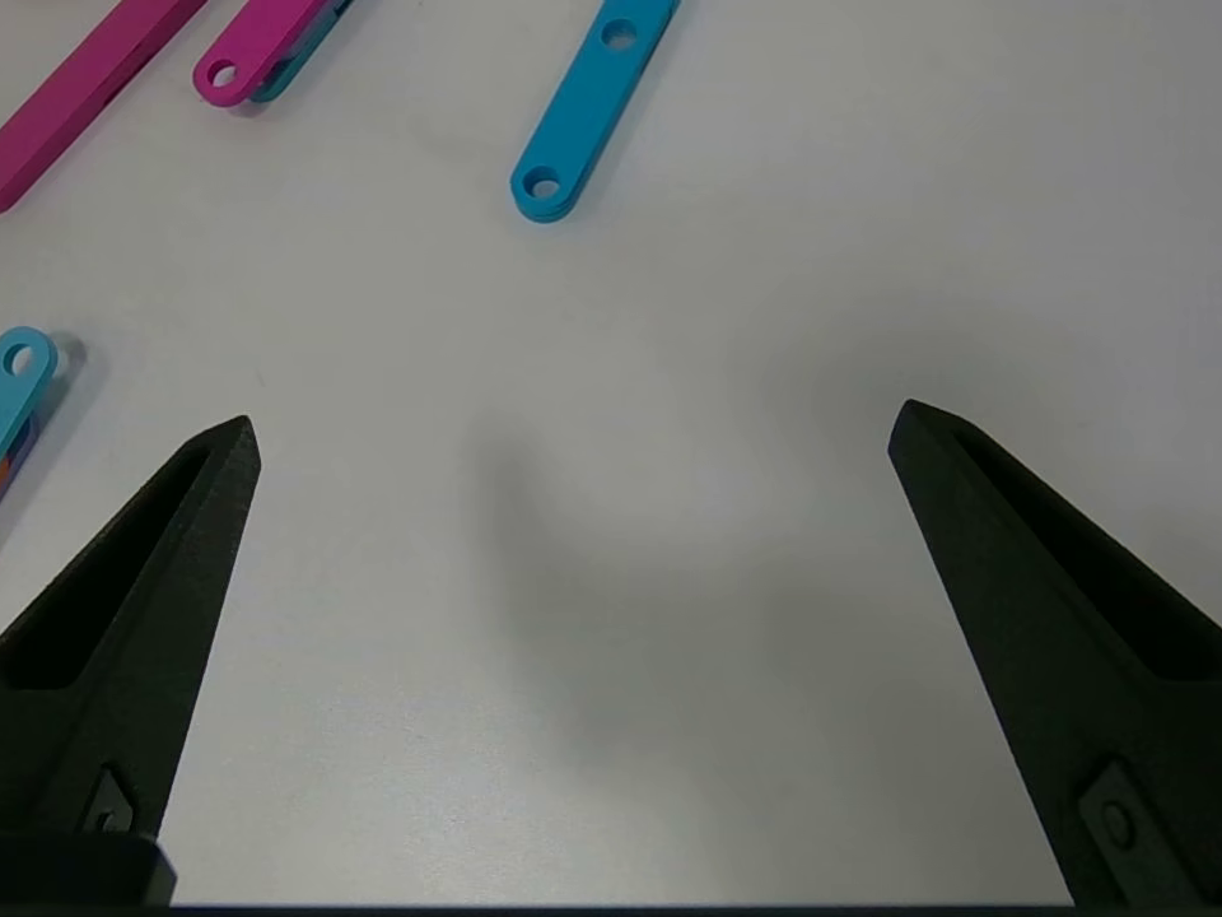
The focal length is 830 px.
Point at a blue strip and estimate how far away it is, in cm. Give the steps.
Pixel: (553, 180)
Edges: (559, 87), (619, 117)
Apparent span = √((619 - 559)² + (117 - 87)²) = 67 px
Real span ≈ 1.9 cm
Depth = focal length · real span / apparent span = 830 · 1.9 / 67 = 23.5 cm
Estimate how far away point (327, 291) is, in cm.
23.6
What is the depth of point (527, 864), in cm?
19.0
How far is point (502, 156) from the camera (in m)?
0.236
